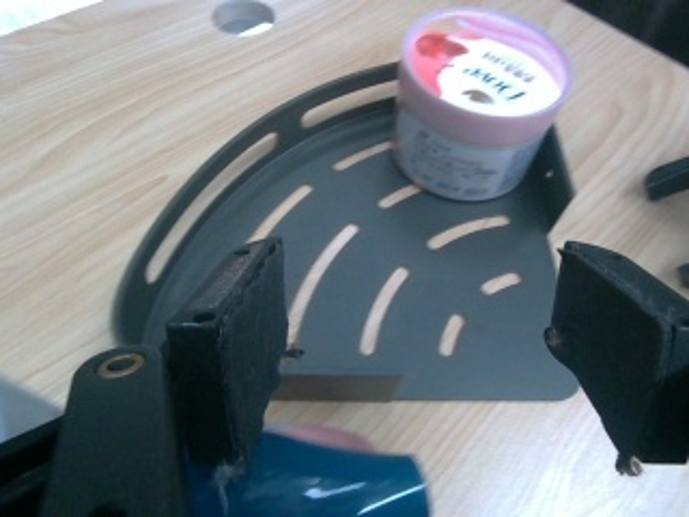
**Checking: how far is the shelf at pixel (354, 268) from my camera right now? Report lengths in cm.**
26.1 cm.

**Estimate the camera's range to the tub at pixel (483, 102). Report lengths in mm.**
235 mm.

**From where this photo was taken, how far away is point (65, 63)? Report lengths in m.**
0.345 m.

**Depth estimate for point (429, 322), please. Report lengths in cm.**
24.5 cm.

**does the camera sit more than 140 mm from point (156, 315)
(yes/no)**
Yes.

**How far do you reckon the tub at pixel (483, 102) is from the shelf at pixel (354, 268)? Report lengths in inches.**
4.4 in.

